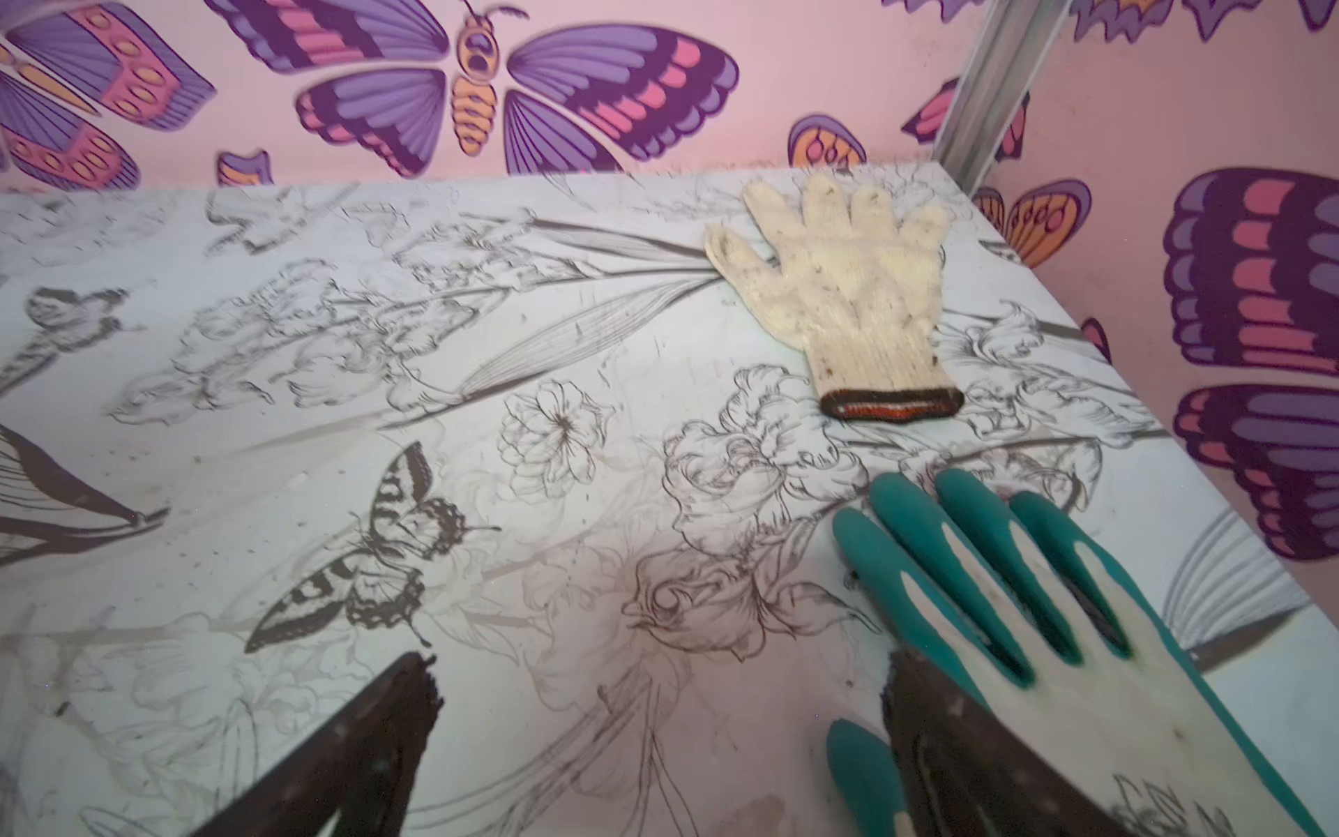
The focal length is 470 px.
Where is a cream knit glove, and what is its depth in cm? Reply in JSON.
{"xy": [841, 290], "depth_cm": 27.9}
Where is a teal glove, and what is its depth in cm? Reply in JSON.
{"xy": [1015, 616], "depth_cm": 15.2}
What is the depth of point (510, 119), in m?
0.380
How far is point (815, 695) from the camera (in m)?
0.161
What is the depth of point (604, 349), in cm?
26.2
